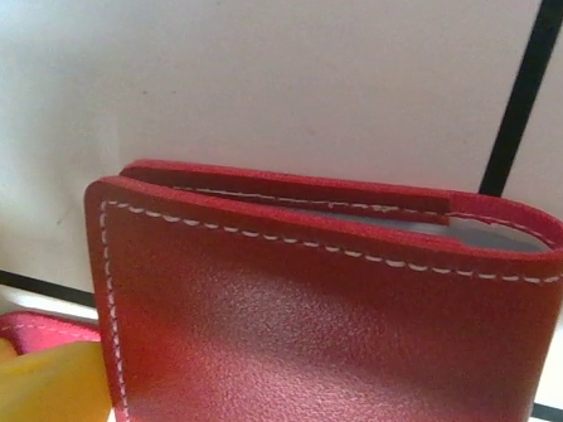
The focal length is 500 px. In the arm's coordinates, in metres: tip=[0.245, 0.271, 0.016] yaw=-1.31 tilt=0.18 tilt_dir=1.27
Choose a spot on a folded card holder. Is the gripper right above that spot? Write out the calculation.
Folded card holder: at (328, 304)
Going straight down, the gripper lands at: (349, 365)
Offset right in the picture: about -0.001 m
Offset up in the picture: about 0.022 m
Picture right, in the arm's axes = (cos(yaw), sin(yaw)) = (cos(-1.31), sin(-1.31)) = (0.258, -0.966)
Picture up, in the arm's axes = (-sin(yaw), cos(yaw)) = (0.966, 0.258)
Move = offset right * picture right + offset up * picture up = -0.001 * (0.258, -0.966) + 0.022 * (0.966, 0.258) = (0.021, 0.007) m
New position = tip + move = (0.245, 0.271) + (0.021, 0.007) = (0.266, 0.278) m
Length of the move = sqrt(0.021^2 + 0.007^2) = 0.022 m
Lined up (within 0.02 m)? 0.022 >= 0.02, so no
